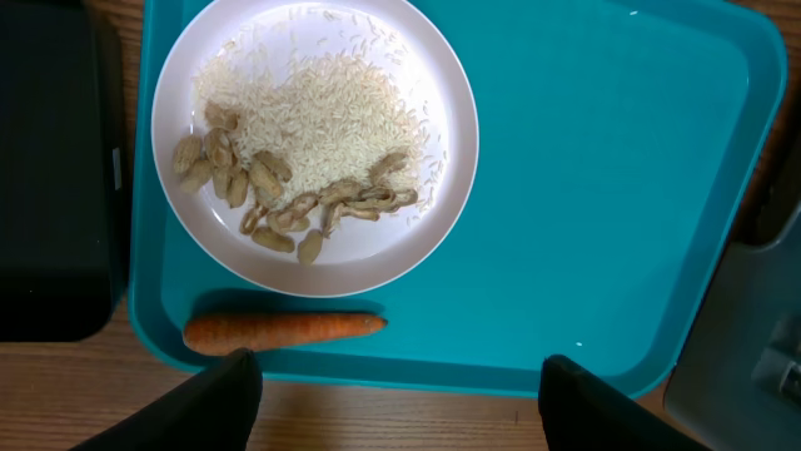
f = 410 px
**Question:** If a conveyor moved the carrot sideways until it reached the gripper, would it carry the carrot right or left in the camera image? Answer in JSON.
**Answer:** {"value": "right"}

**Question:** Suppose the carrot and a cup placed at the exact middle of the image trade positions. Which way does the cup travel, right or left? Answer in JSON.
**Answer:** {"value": "left"}

